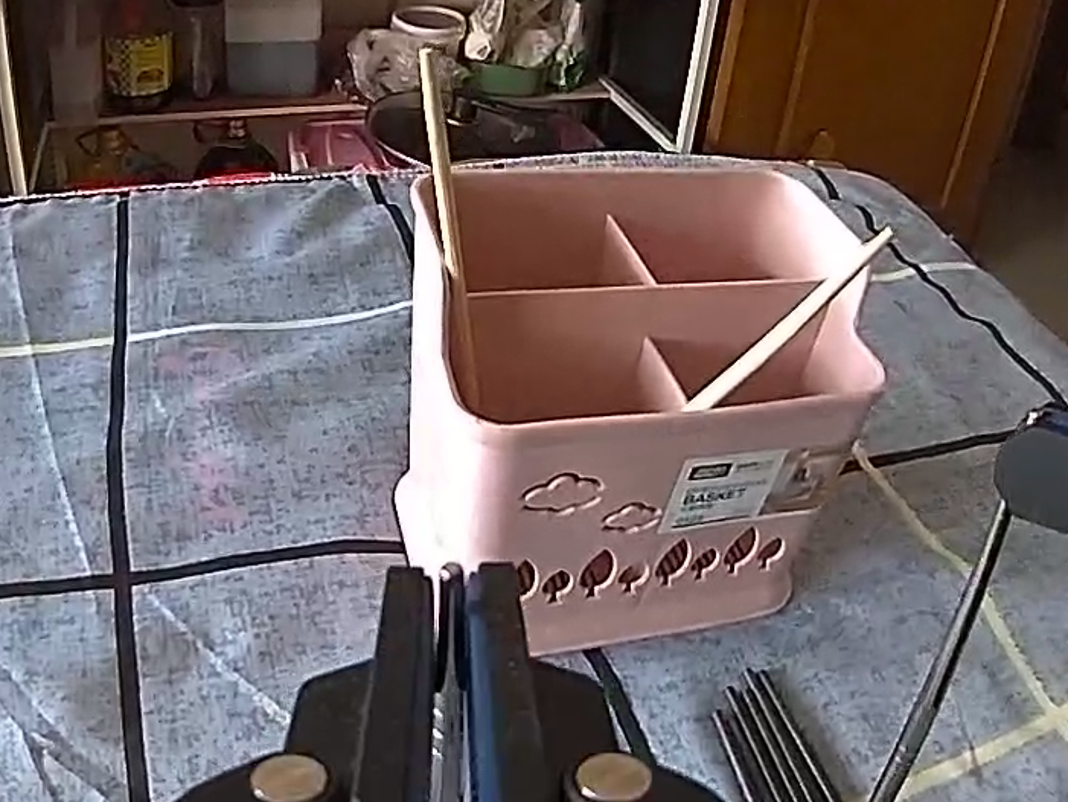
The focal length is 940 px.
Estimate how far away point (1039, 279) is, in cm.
207.4
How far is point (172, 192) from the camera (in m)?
0.56
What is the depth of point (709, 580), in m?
0.33
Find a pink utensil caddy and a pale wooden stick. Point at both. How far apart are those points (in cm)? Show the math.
Pink utensil caddy: pixel (706, 488), depth ≈ 29.0 cm
Pale wooden stick: pixel (732, 378), depth ≈ 26.6 cm
Difference across the image ≈ 3.6 cm
Depth difference = 29.0 - 26.6 = 2.4 cm
Straight-line distance = √(difference across the image² + depth difference²) = √(3.6² + 2.4²) = 4.3 cm
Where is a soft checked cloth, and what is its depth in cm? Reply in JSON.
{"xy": [38, 502], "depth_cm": 35.0}
